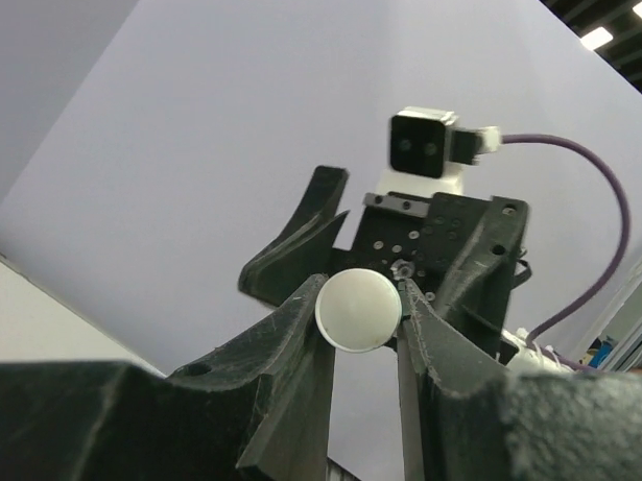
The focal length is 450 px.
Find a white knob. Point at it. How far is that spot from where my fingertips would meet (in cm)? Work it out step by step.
Where the fingertips would meet: pixel (364, 287), depth ≈ 14.9 cm
White knob: pixel (358, 313), depth ≈ 9.3 cm
Forward = object depth - fingertip depth = 9.3 - 14.9 = -5.6 cm
Right of the fingertips ≈ 0.1 cm
Down from the fingertips ≈ -0.1 cm
Straight-line distance = √(forward² + right² + down²) = √((-5.6)² + 0.1² + (-0.1)²) = 5.6 cm
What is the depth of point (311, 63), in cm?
77.9
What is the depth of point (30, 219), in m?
0.791
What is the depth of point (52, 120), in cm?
76.5
